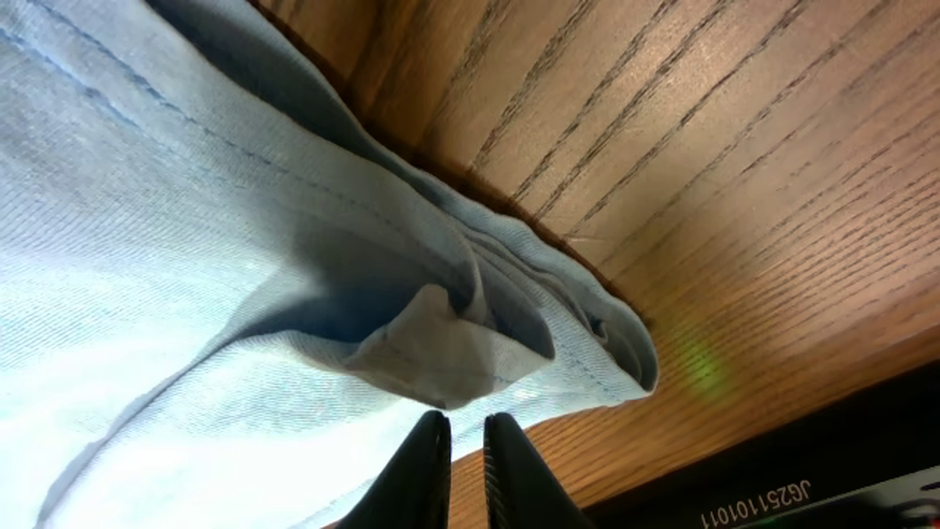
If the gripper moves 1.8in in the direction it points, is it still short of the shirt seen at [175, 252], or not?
nope
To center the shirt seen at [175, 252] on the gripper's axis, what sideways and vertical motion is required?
2.4in left, 1.2in up
